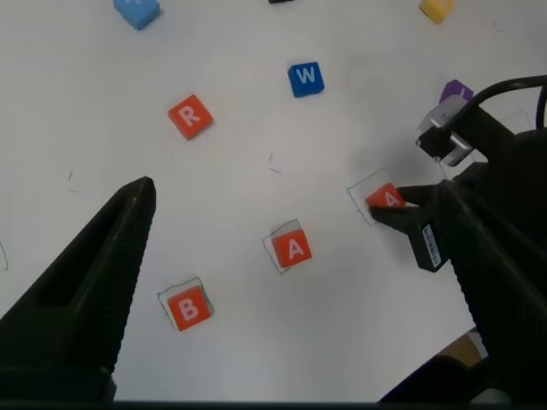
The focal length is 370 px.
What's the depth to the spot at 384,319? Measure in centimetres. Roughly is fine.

39 centimetres

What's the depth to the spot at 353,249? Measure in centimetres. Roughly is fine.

39 centimetres

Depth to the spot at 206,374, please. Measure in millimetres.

332 millimetres

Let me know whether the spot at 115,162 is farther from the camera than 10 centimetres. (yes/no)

Yes

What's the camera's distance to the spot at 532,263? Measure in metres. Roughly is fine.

0.08 metres

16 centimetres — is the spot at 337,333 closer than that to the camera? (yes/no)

No

